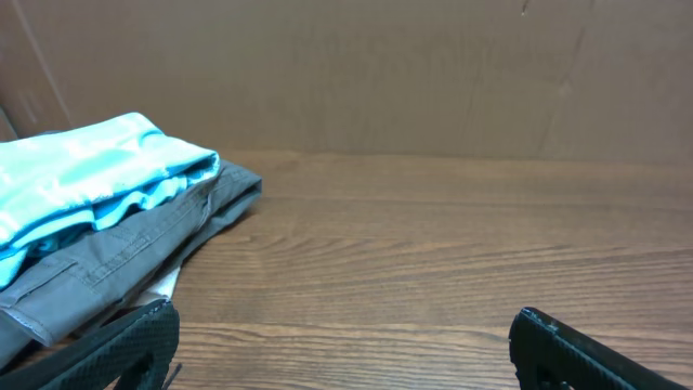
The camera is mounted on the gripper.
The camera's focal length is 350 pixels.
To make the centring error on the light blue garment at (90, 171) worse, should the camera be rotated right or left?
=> right
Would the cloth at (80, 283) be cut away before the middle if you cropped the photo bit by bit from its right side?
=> no
